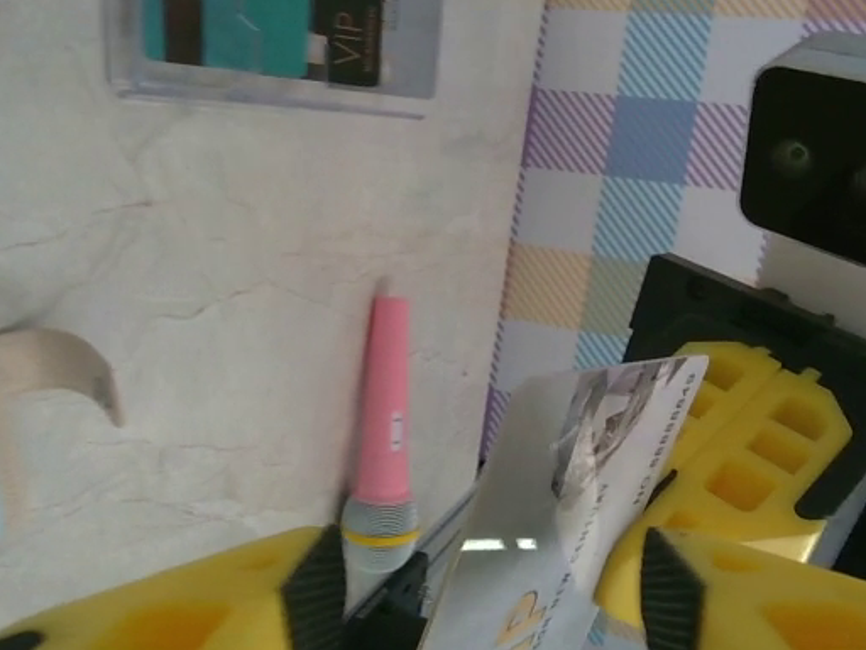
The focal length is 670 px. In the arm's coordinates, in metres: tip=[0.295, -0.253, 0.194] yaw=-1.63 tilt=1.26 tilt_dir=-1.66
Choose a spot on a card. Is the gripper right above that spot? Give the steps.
Card: pixel (574, 486)
Spot straight below the gripper: (493, 561)
Error right in the picture ≈ 0.010 m
Error up in the picture ≈ 0.008 m
Picture right, in the arm's axes = (cos(yaw), sin(yaw)) = (cos(-1.63), sin(-1.63)) = (-0.059, -0.998)
Picture up, in the arm's axes = (-sin(yaw), cos(yaw)) = (0.998, -0.059)
Move = error right * picture right + error up * picture up = 0.010 * (-0.059, -0.998) + 0.008 * (0.998, -0.059) = (0.007, -0.010) m
Target = tip + move = (0.295, -0.253) + (0.007, -0.010) = (0.302, -0.263) m
Distance to move = sqrt(0.007^2 + (-0.010)^2) = 0.012 m
Lined up (within 0.02 m)? 0.012 < 0.02, so yes
